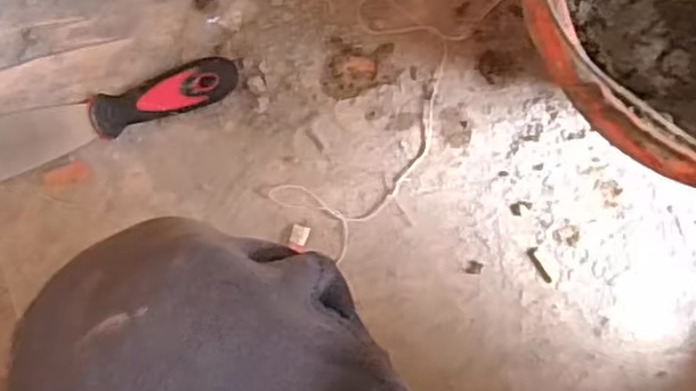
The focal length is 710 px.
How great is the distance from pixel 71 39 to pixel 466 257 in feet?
1.093

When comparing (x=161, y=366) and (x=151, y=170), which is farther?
(x=151, y=170)

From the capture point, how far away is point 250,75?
1.662 ft

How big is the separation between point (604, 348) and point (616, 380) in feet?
0.076

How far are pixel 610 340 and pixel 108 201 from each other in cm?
38.0

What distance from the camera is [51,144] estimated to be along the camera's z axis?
48.9cm

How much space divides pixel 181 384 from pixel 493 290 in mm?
383

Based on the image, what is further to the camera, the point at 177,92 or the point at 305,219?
the point at 305,219

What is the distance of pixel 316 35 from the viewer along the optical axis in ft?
1.674

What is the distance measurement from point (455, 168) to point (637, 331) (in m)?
0.173

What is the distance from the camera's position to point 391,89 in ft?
1.707

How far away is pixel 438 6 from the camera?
51.2cm

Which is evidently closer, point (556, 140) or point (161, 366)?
point (161, 366)

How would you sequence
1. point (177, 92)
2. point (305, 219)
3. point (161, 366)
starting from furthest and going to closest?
point (305, 219), point (177, 92), point (161, 366)

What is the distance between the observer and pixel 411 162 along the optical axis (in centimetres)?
53.3

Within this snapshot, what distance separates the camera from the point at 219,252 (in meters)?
0.225

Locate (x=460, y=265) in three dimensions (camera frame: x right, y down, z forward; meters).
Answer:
(0.078, 0.050, 0.546)

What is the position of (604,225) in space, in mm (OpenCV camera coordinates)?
(177, 20, 552)

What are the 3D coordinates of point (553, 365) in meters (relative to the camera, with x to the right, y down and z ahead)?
(0.143, 0.121, 0.556)

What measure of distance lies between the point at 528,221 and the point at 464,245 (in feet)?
0.156

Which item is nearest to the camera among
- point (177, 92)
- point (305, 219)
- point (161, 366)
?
point (161, 366)

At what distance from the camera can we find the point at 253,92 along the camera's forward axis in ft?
1.671

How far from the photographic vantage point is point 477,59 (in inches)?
20.60
